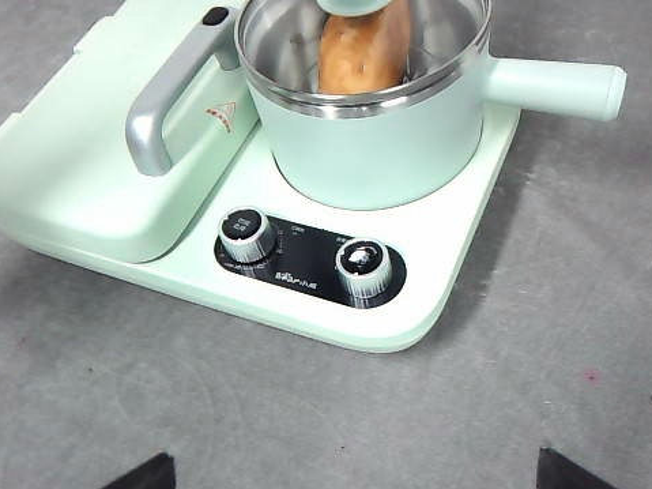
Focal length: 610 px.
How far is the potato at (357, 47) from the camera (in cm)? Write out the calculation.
Actual span ≈ 6.1 cm
Edge pixels: (319, 47), (409, 47)
Span in the image = 409 - 319 = 90 px
Distance = focal length × actual span / span in the image = 610 × 6.1 / 90 = 41.3 cm
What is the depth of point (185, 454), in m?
0.405
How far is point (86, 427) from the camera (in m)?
0.426
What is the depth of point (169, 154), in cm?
41.3
